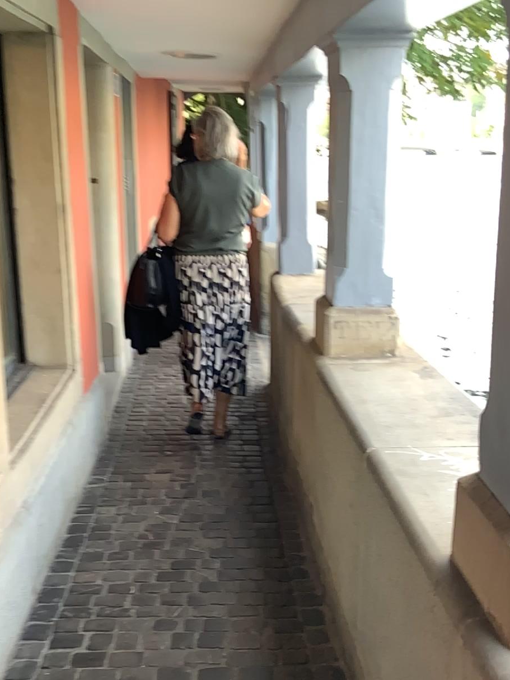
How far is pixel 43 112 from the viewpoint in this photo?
12.6ft

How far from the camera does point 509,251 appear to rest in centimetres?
132

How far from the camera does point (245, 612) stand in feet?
9.39

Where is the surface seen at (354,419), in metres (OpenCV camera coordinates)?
(0.29, 0.23, 2.56)

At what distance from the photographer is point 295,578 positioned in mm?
3098

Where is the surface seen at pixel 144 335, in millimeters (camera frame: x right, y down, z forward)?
(-557, -21, 4533)

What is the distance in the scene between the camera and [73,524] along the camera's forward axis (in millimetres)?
3553

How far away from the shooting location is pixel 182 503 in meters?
3.75

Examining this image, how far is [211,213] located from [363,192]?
1.34 metres

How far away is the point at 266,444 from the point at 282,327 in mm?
705

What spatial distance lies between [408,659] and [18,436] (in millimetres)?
1854

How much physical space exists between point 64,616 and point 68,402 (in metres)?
1.35

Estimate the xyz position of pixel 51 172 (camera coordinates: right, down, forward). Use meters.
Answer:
(-0.87, -0.72, 3.89)

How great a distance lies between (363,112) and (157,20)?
1.84 m

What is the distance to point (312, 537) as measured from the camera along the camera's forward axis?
2.99m

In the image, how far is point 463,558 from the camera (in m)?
1.56

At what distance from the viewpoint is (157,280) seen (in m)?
4.42
